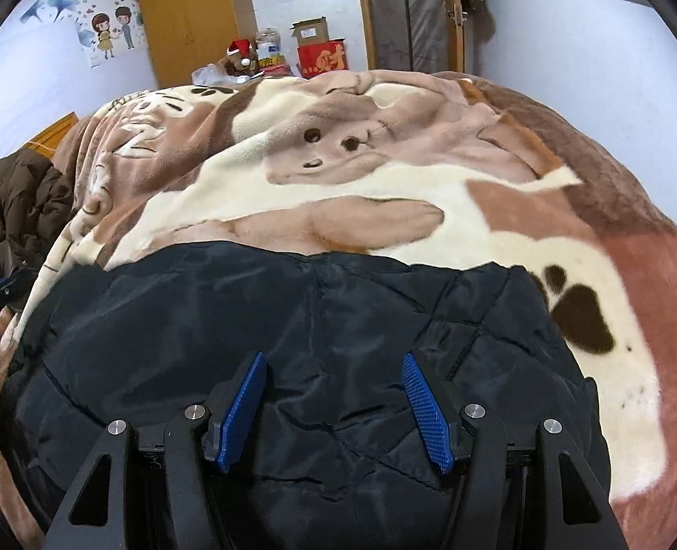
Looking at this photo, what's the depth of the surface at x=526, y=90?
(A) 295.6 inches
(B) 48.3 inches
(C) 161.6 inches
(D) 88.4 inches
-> (B) 48.3 inches
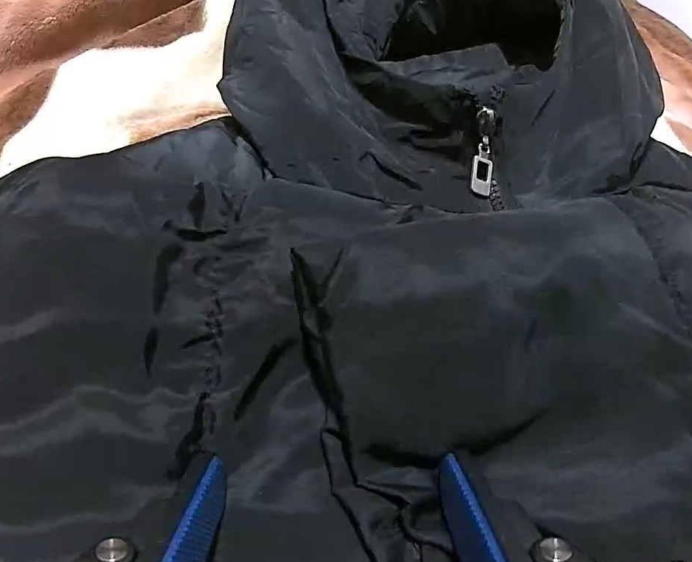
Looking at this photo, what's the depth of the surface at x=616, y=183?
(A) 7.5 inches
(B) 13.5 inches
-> (A) 7.5 inches
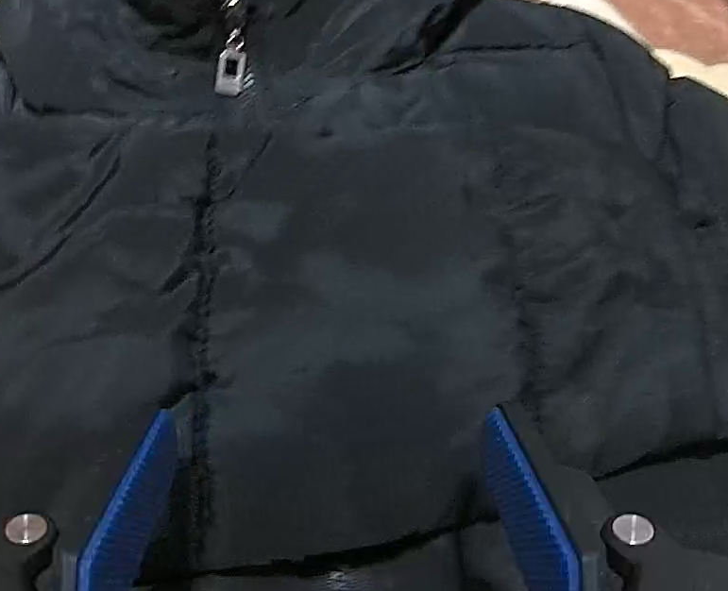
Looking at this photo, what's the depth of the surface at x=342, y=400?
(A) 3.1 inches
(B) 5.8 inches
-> (B) 5.8 inches
